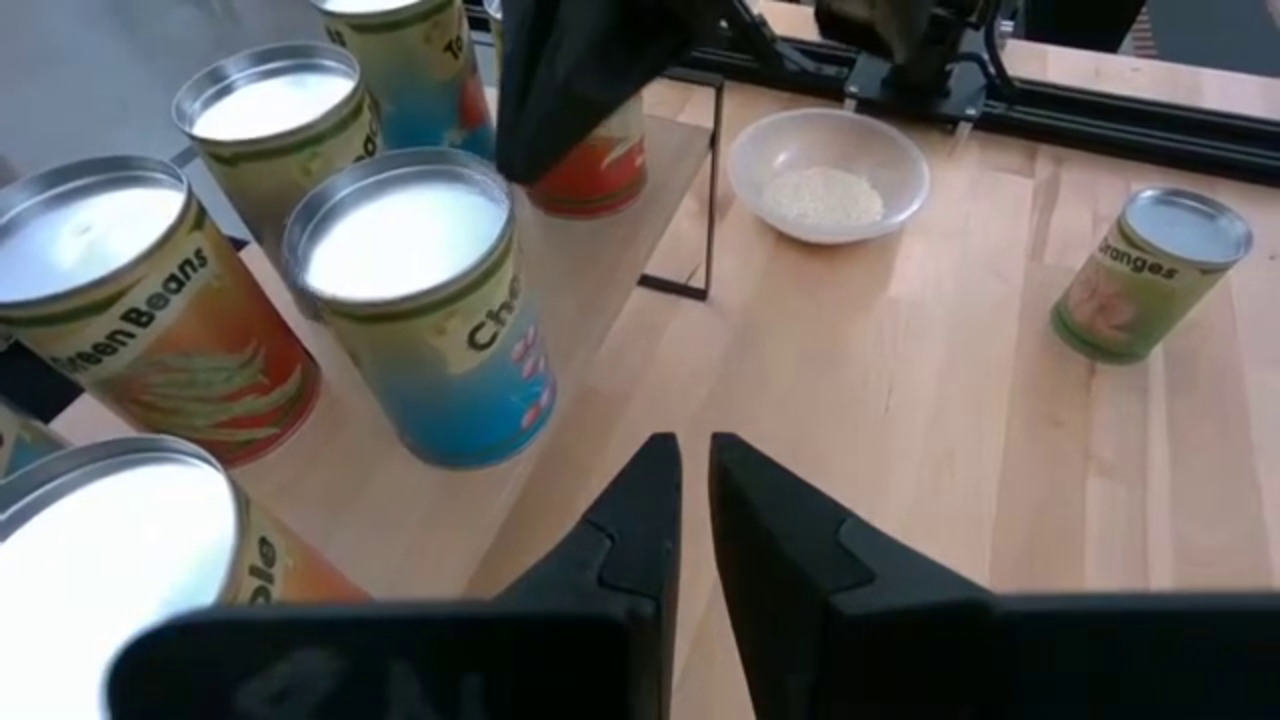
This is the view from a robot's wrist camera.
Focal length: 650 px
(1) How much is the distance from the blue-labelled can near (403, 249) to the white bowl near (803, 139)?
Solution: 459 mm
(2) What's the depth of the blue-labelled can near (403, 249) in this frame?
Solution: 188 mm
(3) How wide is the greenish can near (1181, 239) where the fingers would close on it?
Solution: 67 mm
